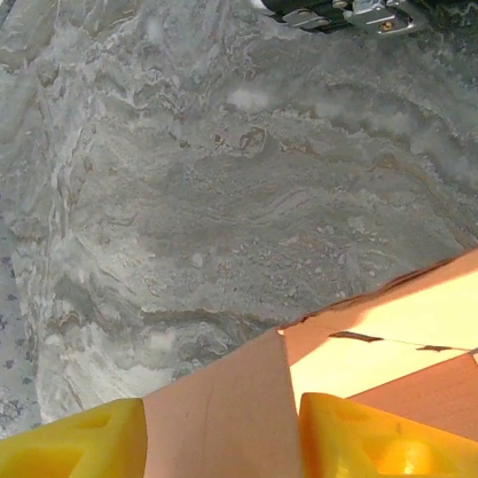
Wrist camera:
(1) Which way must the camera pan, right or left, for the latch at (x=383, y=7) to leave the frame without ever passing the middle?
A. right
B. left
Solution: B
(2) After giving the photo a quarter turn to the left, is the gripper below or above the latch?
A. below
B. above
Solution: A
